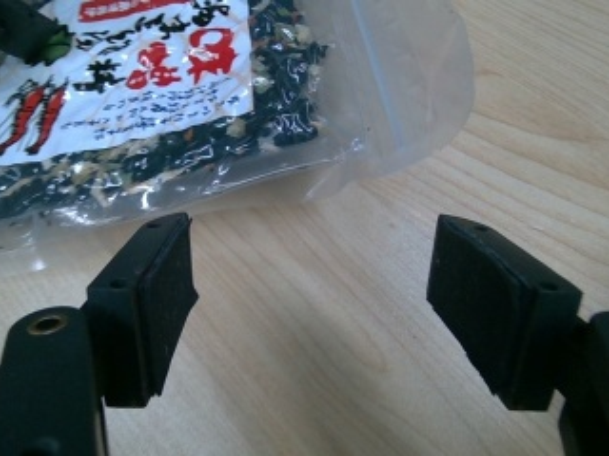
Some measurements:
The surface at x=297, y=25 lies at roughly 18 centimetres from the camera.
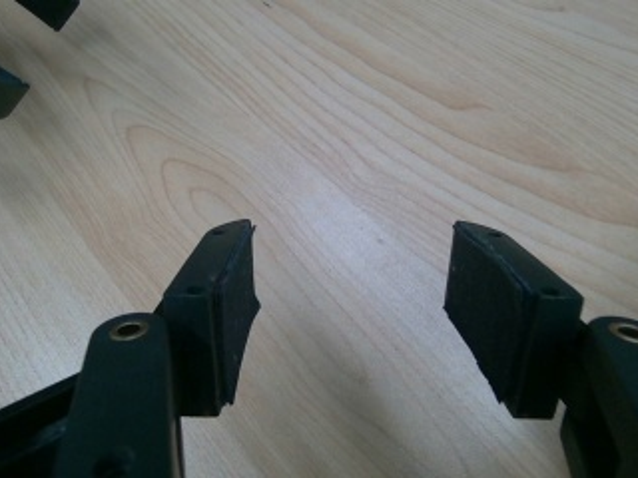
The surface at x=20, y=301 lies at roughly 16 centimetres from the camera.
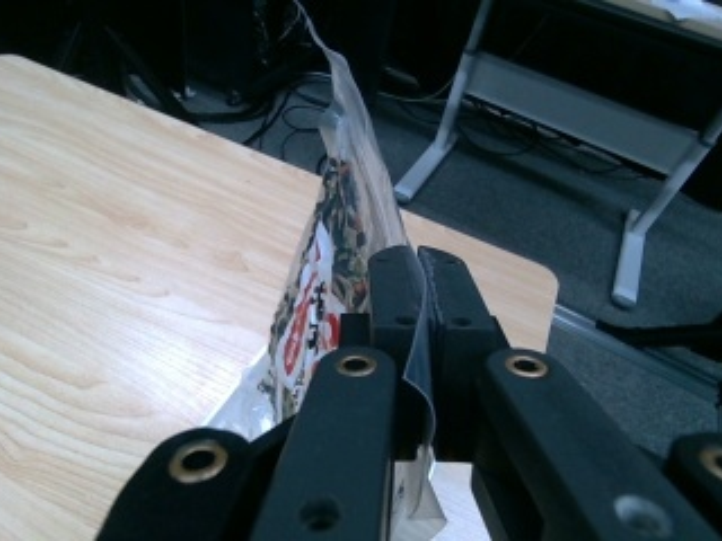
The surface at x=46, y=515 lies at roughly 32 centimetres from the camera.
